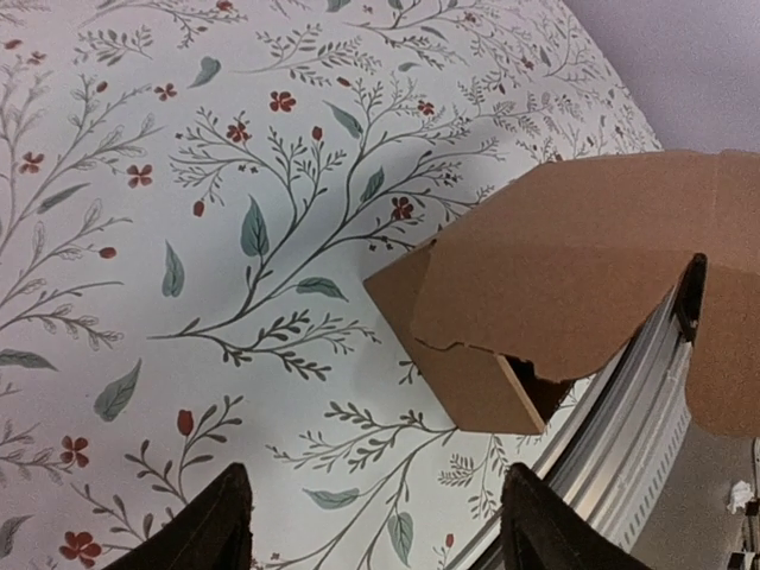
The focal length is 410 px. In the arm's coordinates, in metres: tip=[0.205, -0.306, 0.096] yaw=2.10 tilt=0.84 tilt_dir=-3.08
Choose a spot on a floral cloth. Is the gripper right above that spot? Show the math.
Floral cloth: at (215, 163)
Going straight down, the gripper lands at: (285, 445)
Gap right in the image ≈ -0.048 m
Gap up in the image ≈ 0.136 m
Image right, in the arm's axes = (cos(yaw), sin(yaw)) = (cos(2.10), sin(2.10)) = (-0.505, 0.863)
Image up, in the arm's axes = (-sin(yaw), cos(yaw)) = (-0.863, -0.505)
Move = gap right * image right + gap up * image up = -0.048 * (-0.505, 0.863) + 0.136 * (-0.863, -0.505) = (-0.093, -0.110) m
Target = tip + move = (0.205, -0.306) + (-0.093, -0.110) = (0.112, -0.416) m
Length of the move = sqrt((-0.093)^2 + (-0.110)^2) = 0.144 m
Lined up (within 0.02 m)? 0.144 >= 0.02, so no
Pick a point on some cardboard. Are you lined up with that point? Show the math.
Cardboard: at (526, 293)
Going straight down, the gripper lands at: (285, 445)
Gap right in the image ≈ 0.042 m
Gap up in the image ≈ 0.053 m
Image right, in the arm's axes = (cos(yaw), sin(yaw)) = (cos(2.10), sin(2.10)) = (-0.505, 0.863)
Image up, in the arm's axes = (-sin(yaw), cos(yaw)) = (-0.863, -0.505)
Move = gap right * image right + gap up * image up = 0.042 * (-0.505, 0.863) + 0.053 * (-0.863, -0.505) = (-0.067, 0.009) m
Target = tip + move = (0.205, -0.306) + (-0.067, 0.009) = (0.138, -0.297) m
Length of the move = sqrt((-0.067)^2 + 0.009^2) = 0.068 m
Lined up (within 0.02 m)? 0.068 >= 0.02, so no
